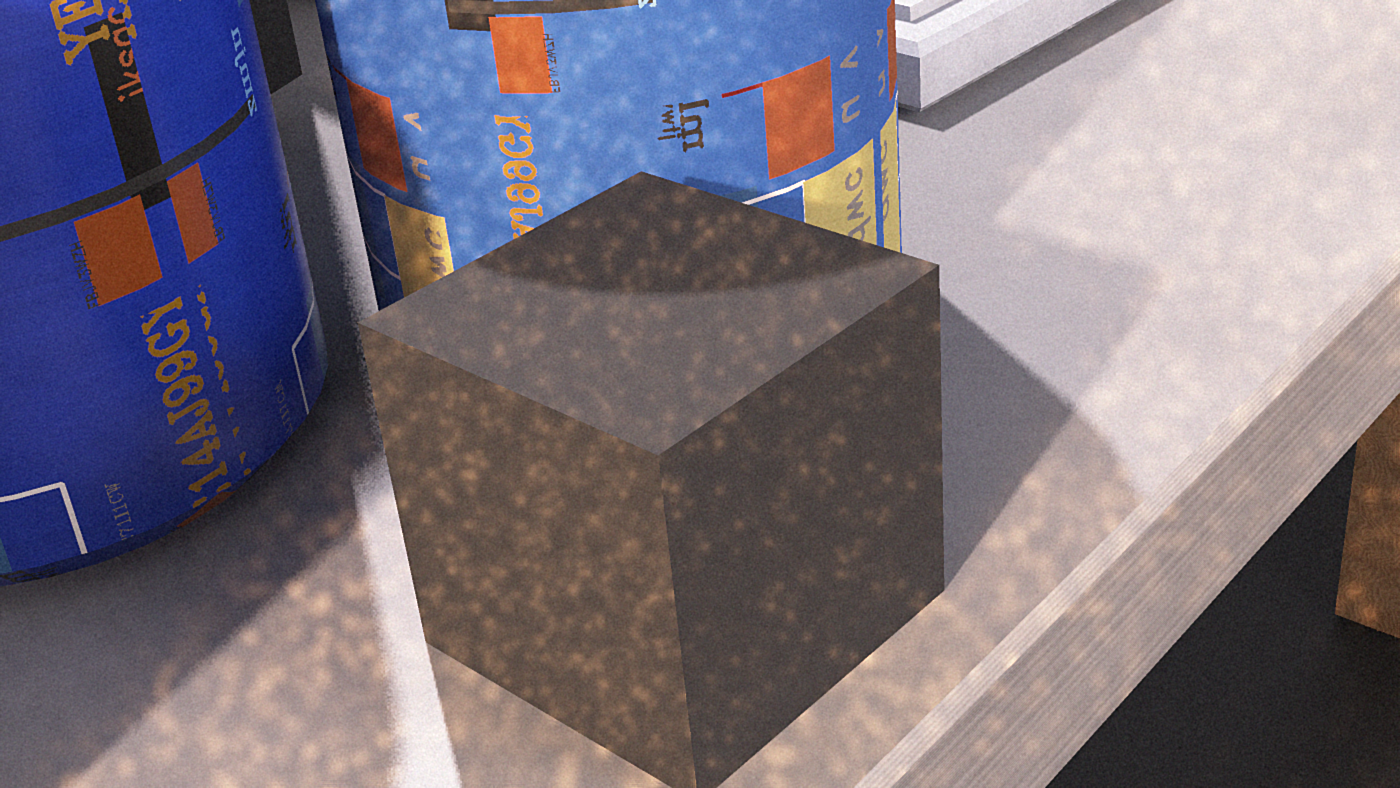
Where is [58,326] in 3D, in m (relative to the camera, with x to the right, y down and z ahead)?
(-0.077, -0.008, 0.215)

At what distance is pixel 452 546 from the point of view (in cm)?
20.3

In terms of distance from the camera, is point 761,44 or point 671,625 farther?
point 761,44

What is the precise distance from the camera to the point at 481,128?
0.23 metres

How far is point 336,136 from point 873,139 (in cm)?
14.1

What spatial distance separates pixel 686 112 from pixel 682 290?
0.04 metres

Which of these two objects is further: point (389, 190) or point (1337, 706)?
point (1337, 706)

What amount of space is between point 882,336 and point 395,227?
8.7 cm

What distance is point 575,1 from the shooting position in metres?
0.22

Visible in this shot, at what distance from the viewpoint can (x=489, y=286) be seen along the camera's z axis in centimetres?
19.9

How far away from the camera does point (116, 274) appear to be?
0.22 metres

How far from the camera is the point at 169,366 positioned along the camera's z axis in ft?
0.74

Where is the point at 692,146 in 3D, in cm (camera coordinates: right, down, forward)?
(-0.1, -3.2, 23.0)

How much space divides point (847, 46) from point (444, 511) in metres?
0.09

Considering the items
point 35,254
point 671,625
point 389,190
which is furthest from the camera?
point 389,190

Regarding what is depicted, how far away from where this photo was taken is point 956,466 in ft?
0.79

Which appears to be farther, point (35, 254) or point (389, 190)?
point (389, 190)

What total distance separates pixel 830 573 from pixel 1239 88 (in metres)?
0.18

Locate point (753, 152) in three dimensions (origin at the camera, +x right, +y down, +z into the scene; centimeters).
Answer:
(0.7, -3.1, 23.4)

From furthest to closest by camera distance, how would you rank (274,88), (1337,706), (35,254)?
(1337,706) > (274,88) > (35,254)

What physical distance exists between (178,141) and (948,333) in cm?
11.5

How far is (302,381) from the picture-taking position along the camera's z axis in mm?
252

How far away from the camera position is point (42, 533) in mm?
226
